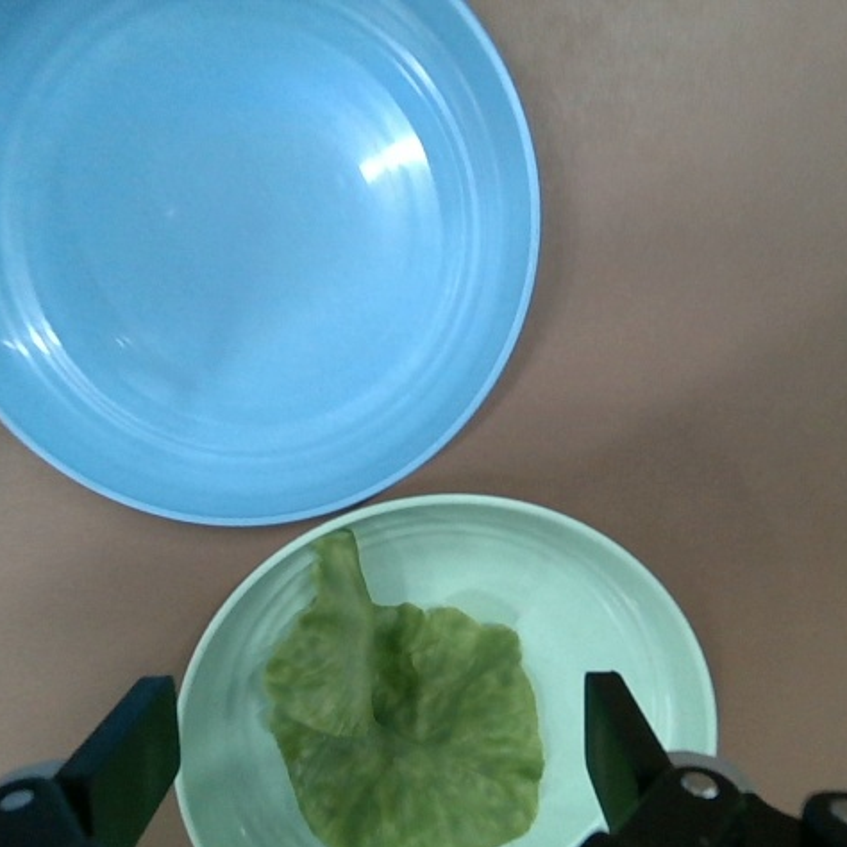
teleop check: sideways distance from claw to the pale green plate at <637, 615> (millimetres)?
89 millimetres to the right
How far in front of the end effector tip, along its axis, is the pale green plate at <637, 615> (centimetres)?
8.9 centimetres
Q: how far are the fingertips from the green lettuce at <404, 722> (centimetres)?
10.9 centimetres
